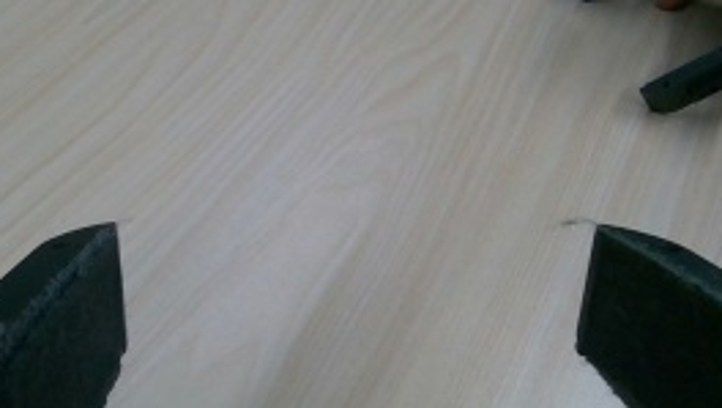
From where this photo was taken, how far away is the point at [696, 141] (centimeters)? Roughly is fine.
32 cm.
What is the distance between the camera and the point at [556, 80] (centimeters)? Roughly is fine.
34 cm.
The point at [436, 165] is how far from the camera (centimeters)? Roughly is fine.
29 cm.
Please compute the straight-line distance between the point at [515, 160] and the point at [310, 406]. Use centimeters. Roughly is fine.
16 cm.
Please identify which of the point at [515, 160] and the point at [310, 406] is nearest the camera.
The point at [310, 406].
